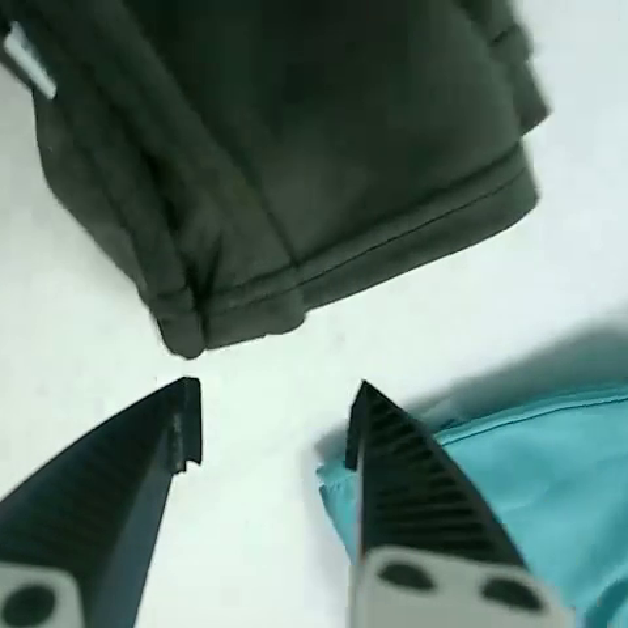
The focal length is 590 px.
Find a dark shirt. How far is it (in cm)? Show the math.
Location: (284, 170)
Edges: (46, 179), (533, 179)
Size in the image = 533 − 46 = 487 px
Physical size ≈ 15.1 cm
Depth = focal length × physical size / size in the image = 590 × 15.1 / 487 = 18.3 cm
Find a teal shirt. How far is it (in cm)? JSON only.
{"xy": [506, 458], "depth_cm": 21.6}
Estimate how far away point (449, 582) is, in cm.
7.4
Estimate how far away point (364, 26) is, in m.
0.16
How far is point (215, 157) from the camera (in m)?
0.18
